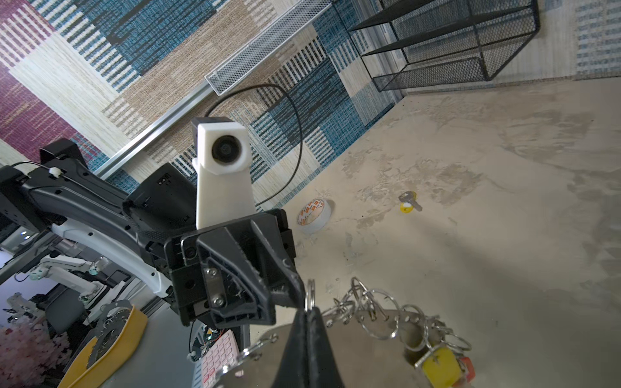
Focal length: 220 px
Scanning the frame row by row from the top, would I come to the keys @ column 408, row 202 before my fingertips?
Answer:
Yes.
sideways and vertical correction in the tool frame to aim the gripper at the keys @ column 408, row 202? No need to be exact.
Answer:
It's 7 inches to the right and 4 inches down in the gripper's frame.
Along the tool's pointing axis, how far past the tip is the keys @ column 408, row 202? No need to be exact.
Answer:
Around 11 inches forward.
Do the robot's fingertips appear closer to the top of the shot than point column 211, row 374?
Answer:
Yes.
